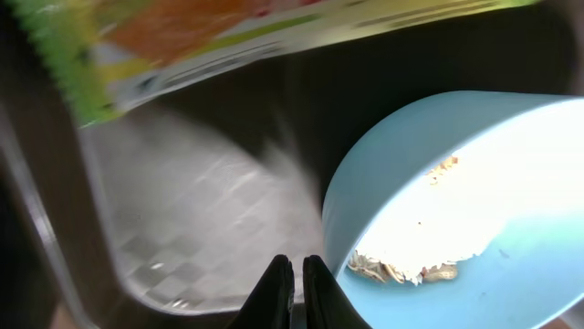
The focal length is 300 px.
> Is it more than 6.5 centimetres from the camera to the surface at 461,55?
[A] Yes
[B] No
[A] Yes
> how far is it the surface at 204,211 to the surface at 197,74
[A] 3 centimetres
[B] 6 centimetres
[B] 6 centimetres
> what depth is the surface at 204,211 at
[A] 12 centimetres
[B] 32 centimetres
[C] 20 centimetres
[D] 53 centimetres
[A] 12 centimetres
> From this vantage point, how far off is the surface at 197,74?
[A] 5 centimetres
[B] 1 centimetre
[C] 9 centimetres
[D] 2 centimetres
[C] 9 centimetres
